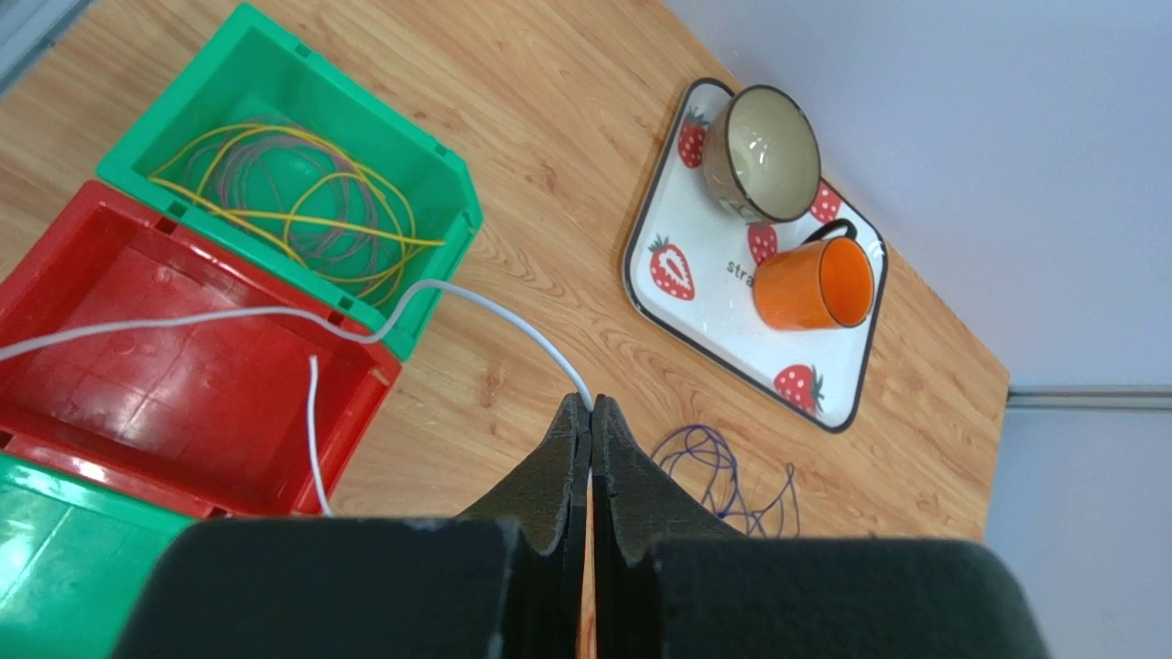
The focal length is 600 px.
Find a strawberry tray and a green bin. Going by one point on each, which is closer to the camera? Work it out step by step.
Strawberry tray: pixel (693, 239), depth ≈ 57.9 cm
Green bin: pixel (254, 76), depth ≈ 35.5 cm
Compare the depths: 35.5 < 57.9
Answer: green bin
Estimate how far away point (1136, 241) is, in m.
0.616
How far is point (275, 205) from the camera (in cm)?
38.0
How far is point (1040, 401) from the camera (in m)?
0.937
